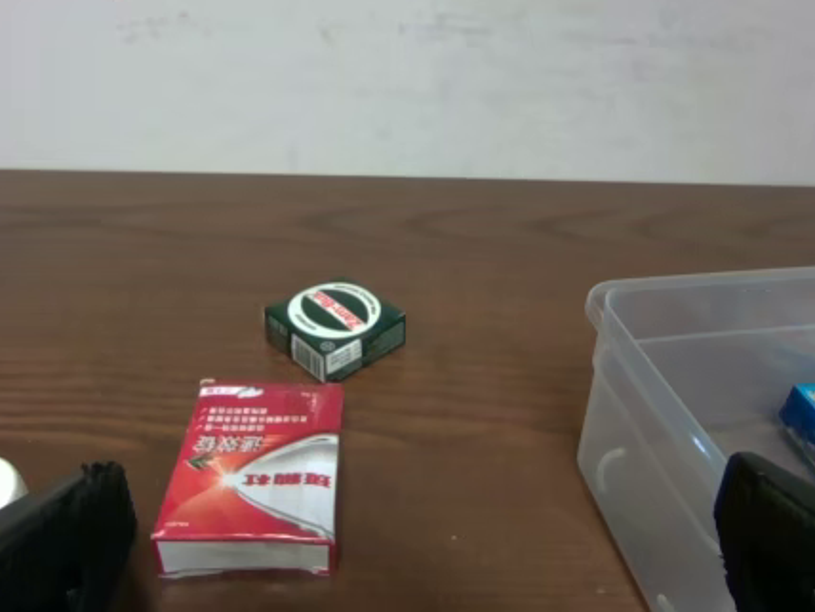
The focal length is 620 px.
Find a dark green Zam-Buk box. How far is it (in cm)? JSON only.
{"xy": [336, 326], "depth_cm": 36.2}
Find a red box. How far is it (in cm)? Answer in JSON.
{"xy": [246, 510], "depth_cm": 25.0}
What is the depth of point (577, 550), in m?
0.275
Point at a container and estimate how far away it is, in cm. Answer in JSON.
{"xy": [713, 338], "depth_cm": 30.9}
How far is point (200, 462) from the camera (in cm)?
26.8
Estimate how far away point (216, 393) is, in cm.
30.2
